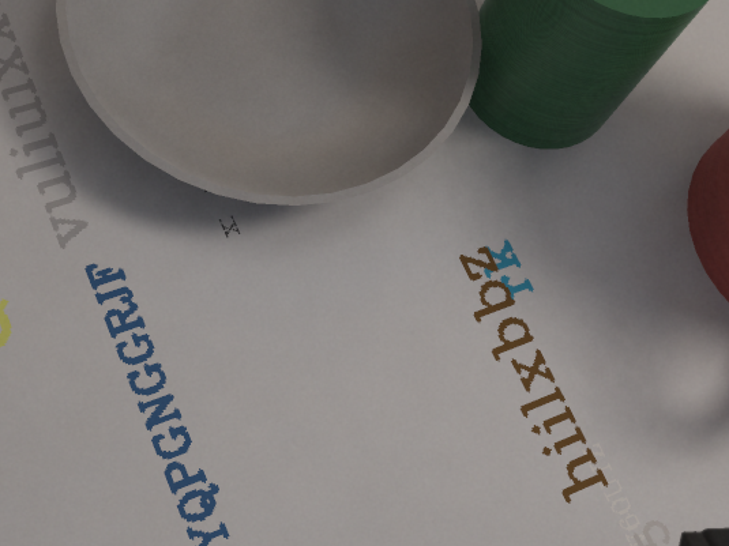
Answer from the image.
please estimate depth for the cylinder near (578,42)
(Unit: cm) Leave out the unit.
32.3

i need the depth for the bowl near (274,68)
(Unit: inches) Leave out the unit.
14.2

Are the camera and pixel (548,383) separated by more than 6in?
Yes.

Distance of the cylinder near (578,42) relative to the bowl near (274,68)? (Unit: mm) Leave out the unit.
101

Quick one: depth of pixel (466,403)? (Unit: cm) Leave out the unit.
33.6

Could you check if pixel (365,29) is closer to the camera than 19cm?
No.

